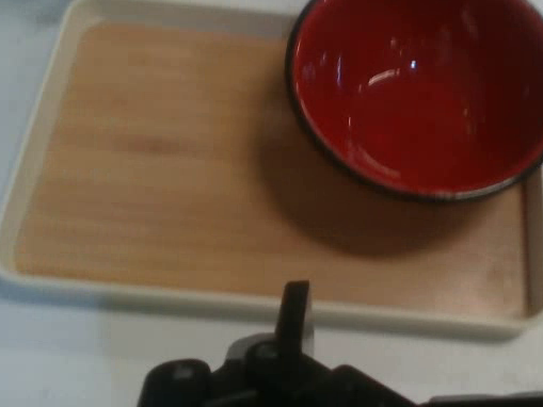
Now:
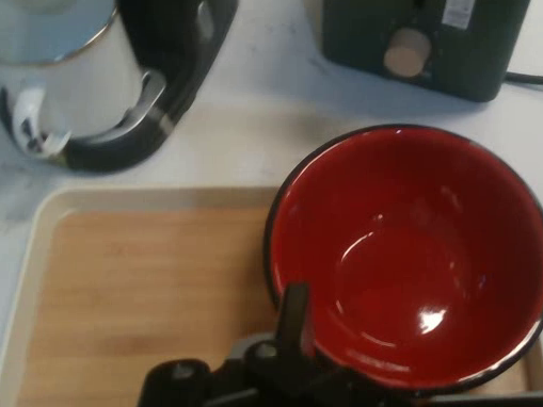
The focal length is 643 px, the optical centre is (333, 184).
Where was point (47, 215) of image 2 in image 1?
[76, 19]
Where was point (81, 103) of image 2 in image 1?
out of view
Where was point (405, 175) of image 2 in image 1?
[432, 13]
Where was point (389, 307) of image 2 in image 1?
[402, 139]
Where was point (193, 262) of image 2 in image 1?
[215, 80]
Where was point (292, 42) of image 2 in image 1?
out of view
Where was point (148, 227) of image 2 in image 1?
[174, 43]
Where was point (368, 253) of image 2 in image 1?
[386, 89]
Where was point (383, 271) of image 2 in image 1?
[399, 106]
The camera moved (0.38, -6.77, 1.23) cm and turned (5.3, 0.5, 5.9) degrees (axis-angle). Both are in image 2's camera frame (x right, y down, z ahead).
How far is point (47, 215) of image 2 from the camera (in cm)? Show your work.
Match in image 1: (76, 19)
Lens distortion: small
Corrected for the turn = (76, 19) rotated by (-5.3, -0.5, -5.9) degrees = (62, 107)
Shift in y = 107 - 215 = -108 px
Pixels from centre = 107 - 184 = -77 px
Depth = (focal length * move down - pixels from centre * move ahead) / shift = (643 * (-6.77) - (-77) * 1.23) / (-108) = (-4353.11 - (-94.71)) / (-108) = -4258.4 / (-108) = 39.4 cm
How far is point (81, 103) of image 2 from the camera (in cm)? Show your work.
Match in image 1: out of view, so can't triangulate
Depth by eye ~ 38.2 cm
